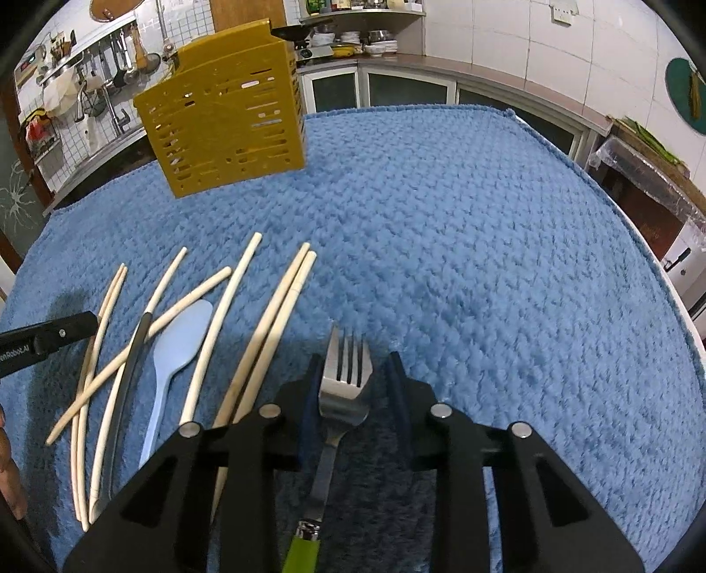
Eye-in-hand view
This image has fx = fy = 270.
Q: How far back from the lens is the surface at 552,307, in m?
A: That's 0.13 metres.
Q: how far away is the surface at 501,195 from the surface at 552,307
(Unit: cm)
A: approx 12 centimetres
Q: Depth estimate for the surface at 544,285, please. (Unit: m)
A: Roughly 0.14 metres from the viewpoint.
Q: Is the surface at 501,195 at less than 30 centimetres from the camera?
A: yep
